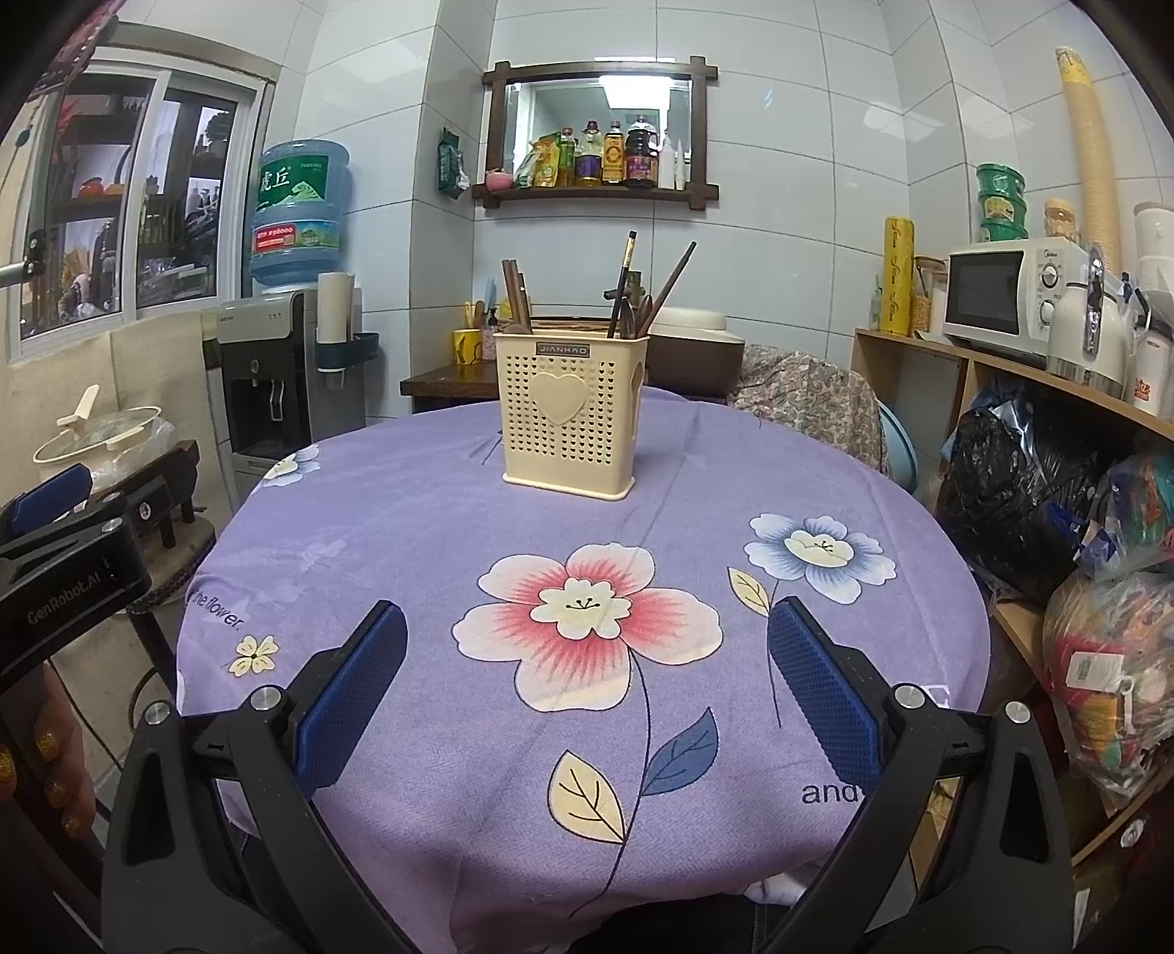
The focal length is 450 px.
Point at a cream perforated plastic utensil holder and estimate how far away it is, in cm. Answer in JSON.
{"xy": [569, 389], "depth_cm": 41.3}
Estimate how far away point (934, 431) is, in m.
1.029
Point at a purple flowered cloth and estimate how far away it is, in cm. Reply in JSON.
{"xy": [585, 740], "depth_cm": 18.9}
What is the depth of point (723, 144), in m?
1.108
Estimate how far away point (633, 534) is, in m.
0.379
